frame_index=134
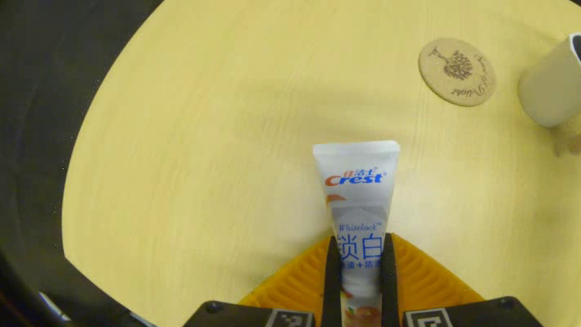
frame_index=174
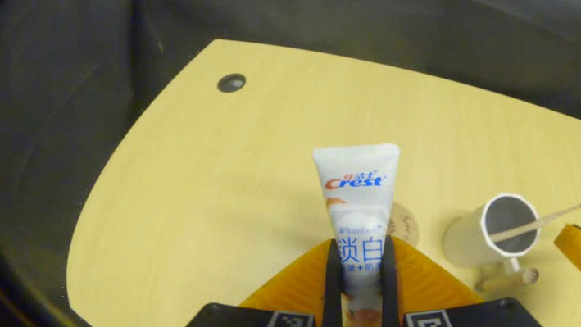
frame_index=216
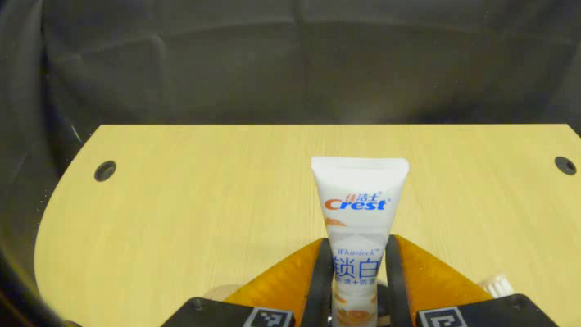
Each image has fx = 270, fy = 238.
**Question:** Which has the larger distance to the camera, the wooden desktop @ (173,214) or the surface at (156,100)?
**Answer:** the surface at (156,100)

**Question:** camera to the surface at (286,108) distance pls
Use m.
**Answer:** 0.564 meters

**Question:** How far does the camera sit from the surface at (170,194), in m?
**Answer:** 0.414 meters

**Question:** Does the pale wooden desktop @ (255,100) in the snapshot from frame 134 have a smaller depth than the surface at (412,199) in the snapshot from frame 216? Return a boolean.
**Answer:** true

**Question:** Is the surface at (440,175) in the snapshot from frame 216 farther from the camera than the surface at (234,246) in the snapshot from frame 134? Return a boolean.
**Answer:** true

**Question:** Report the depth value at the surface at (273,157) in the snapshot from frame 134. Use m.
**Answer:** 0.234 meters

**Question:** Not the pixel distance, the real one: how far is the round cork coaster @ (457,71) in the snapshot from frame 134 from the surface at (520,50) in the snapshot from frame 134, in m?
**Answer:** 0.130 meters

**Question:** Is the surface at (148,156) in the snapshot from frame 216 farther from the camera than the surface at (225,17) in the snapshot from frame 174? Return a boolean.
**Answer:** false

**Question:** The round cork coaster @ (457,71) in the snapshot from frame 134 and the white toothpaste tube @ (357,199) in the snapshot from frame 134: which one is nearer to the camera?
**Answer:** the white toothpaste tube

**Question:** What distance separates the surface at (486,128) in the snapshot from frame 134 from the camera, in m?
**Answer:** 0.206 meters

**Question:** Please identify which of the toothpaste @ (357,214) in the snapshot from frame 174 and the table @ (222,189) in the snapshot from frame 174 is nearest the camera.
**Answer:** the toothpaste

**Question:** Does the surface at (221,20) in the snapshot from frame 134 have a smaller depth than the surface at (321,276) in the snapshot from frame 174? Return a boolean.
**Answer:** false

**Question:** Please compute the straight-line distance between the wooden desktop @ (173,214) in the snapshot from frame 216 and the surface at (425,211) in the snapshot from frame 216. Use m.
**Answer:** 0.381 meters

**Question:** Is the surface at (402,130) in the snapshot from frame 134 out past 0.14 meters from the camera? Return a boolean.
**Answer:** true

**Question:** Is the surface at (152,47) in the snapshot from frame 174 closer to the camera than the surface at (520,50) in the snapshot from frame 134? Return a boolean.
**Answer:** false

